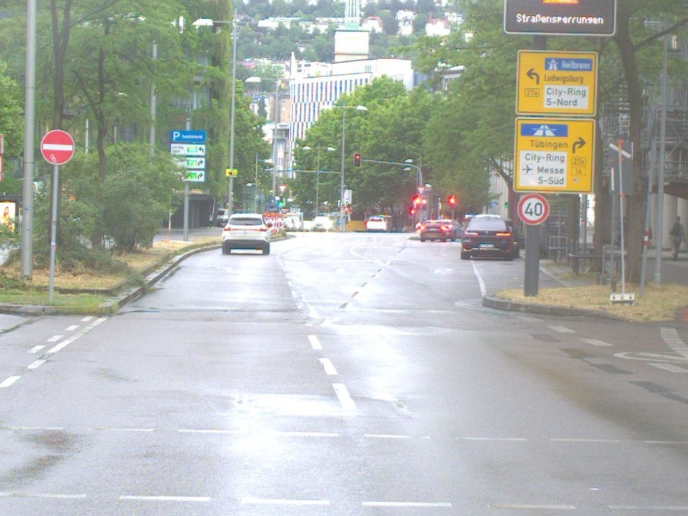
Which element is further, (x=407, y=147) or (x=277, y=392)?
(x=407, y=147)

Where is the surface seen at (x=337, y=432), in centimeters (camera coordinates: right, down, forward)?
(-5, 133, 1700)

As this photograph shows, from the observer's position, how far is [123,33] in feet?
185

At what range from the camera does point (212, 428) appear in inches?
669

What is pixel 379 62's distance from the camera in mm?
42071

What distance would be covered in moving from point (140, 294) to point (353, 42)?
6237 millimetres

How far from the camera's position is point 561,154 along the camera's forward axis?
41.9 metres

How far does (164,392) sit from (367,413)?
262 centimetres

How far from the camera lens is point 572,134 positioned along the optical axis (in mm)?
41852

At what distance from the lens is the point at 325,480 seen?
13769mm

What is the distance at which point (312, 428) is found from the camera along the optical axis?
1724 centimetres

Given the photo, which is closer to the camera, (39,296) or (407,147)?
(39,296)

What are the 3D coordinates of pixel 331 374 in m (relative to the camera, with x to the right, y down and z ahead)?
(-0.13, 1.23, 23.54)

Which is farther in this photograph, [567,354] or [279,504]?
[567,354]

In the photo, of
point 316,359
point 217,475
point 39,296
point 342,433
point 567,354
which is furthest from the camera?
point 39,296

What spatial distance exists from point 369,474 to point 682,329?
69.9 feet

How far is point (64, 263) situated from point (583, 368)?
23.8 metres

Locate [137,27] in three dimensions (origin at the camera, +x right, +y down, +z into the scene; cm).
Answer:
(-535, -595, 5711)

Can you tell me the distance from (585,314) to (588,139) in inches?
185

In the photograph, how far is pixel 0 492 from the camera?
1263cm

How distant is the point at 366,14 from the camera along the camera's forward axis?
4213cm

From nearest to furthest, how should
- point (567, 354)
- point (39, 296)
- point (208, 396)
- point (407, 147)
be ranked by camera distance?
point (208, 396)
point (567, 354)
point (39, 296)
point (407, 147)

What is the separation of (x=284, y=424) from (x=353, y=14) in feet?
81.9
